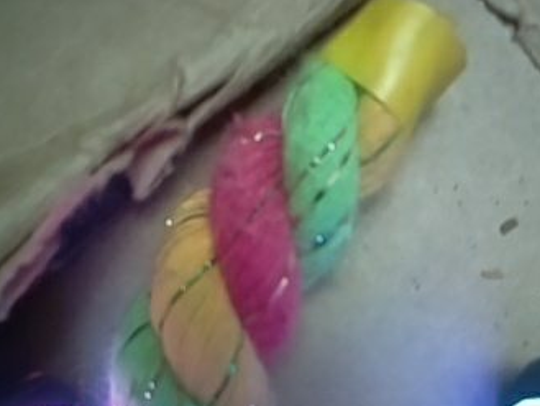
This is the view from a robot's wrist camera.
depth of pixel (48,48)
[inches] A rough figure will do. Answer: 3 inches.
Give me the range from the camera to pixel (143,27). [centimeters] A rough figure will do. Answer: 7 centimeters.
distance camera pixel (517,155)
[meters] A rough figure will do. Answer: 0.07 meters.
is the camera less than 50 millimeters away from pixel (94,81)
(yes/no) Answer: No.
